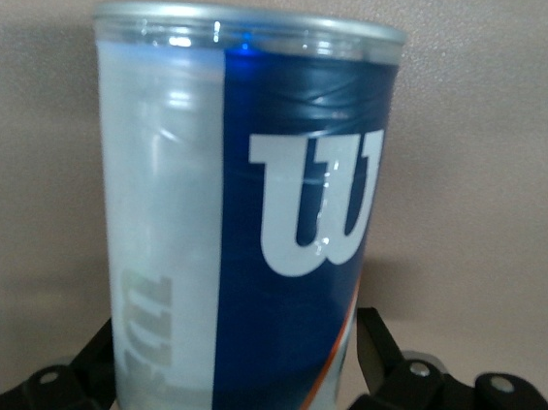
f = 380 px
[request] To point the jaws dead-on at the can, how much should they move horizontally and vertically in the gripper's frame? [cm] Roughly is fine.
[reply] right: 0 / up: 6
